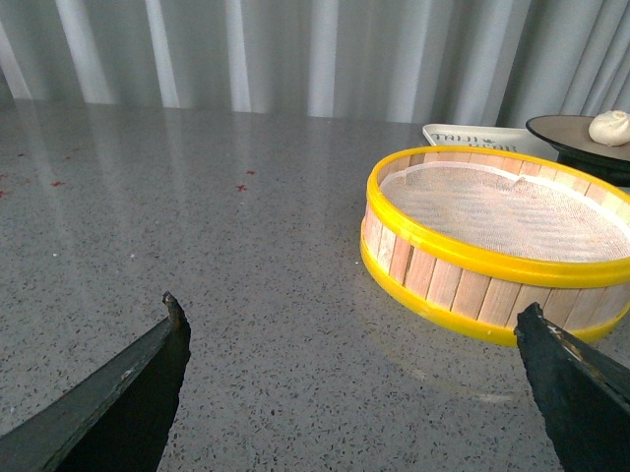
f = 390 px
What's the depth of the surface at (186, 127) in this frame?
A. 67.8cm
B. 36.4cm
A.
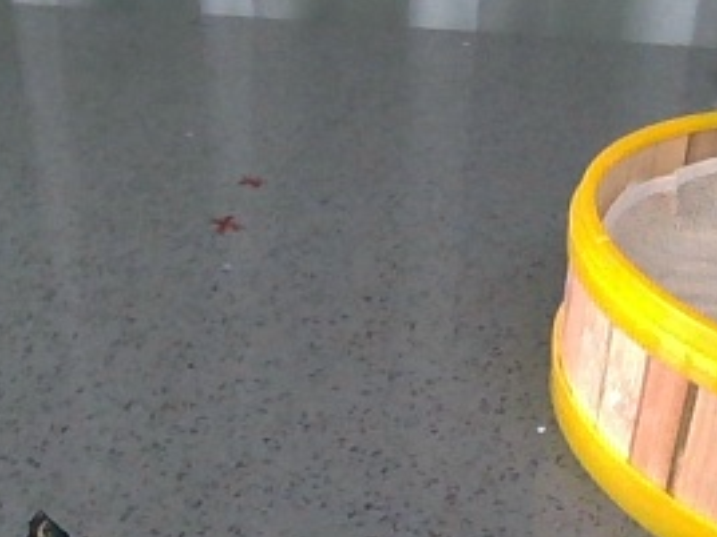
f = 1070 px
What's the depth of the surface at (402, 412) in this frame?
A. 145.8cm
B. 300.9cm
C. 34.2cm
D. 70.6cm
C.
